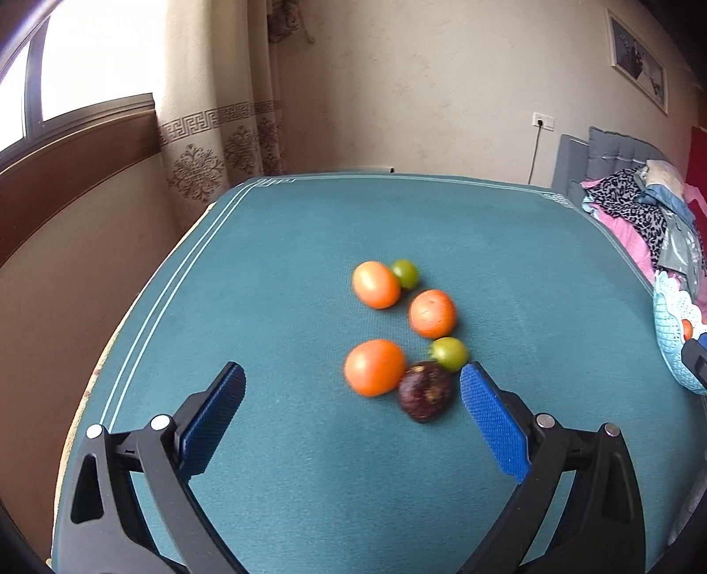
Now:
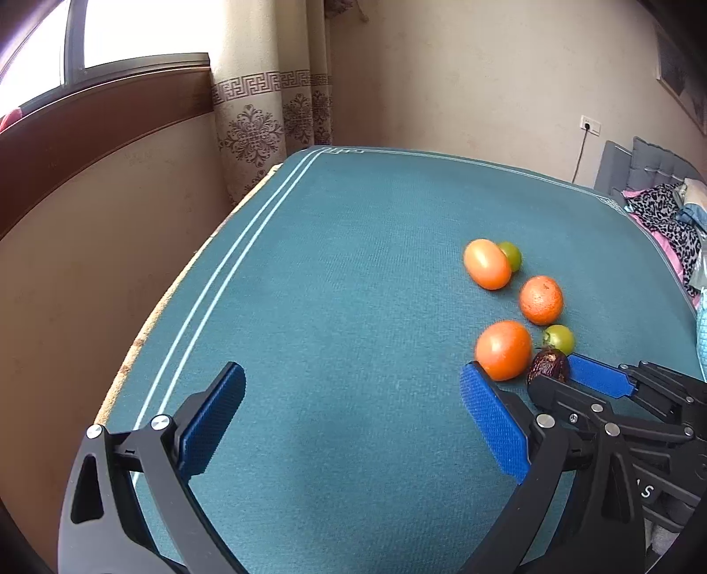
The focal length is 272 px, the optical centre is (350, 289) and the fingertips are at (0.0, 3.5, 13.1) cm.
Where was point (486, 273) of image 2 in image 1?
[372, 294]
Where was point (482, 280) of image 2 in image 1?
[368, 301]
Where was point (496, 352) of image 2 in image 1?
[360, 370]
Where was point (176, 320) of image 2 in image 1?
[122, 353]
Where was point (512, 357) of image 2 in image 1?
[377, 374]
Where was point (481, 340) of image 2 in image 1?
[349, 359]
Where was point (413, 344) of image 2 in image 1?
[294, 365]
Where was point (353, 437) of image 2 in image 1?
[239, 444]
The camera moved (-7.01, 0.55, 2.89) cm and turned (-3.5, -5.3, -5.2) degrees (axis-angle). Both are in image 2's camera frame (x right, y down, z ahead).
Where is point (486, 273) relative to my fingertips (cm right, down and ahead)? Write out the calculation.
In image 1: (372, 294)
Lens distortion: too large to triangulate
Estimated depth ≈ 19.3 cm
Right of the camera ≈ 10.6 cm
Down from the camera ≈ -1.2 cm
From the fingertips = (right, down, depth) − fingertips = (10.6, -1.2, 19.3) − (0.0, 3.5, 13.1) = (10.6, -4.7, 6.2) cm
If I closed now, would that point be between the fingertips? no
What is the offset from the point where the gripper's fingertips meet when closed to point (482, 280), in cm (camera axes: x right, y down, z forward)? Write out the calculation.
In image 1: (368, 301)
Lens distortion: too large to triangulate
Estimated depth ≈ 19.7 cm
Right of the camera ≈ 10.4 cm
Down from the camera ≈ -0.7 cm
From the fingertips = (right, down, depth) − fingertips = (10.4, -0.7, 19.7) − (0.0, 3.5, 13.1) = (10.4, -4.2, 6.6) cm
If I closed now, would that point be between the fingertips? no
